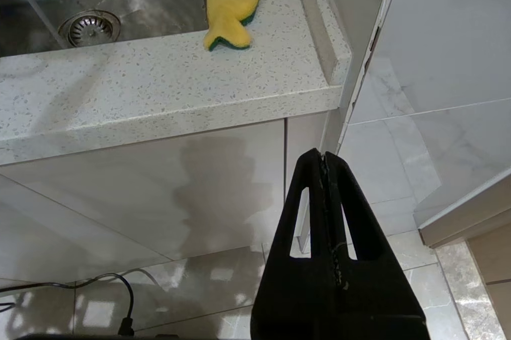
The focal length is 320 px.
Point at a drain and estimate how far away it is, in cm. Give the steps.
Pixel: (92, 29)
Endpoints: (59, 32), (119, 23)
Size in the image = sqrt((119 - 59)**2 + (32 - 23)**2) = 61 px
Real size ~ 11.3 cm
Distance = focal length * real size / size in the image = 320 * 11.3 / 61 = 59.3 cm
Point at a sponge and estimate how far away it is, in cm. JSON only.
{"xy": [226, 26], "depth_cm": 31.1}
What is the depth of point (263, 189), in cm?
56.8
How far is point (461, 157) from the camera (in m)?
0.51
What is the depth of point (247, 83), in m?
0.31
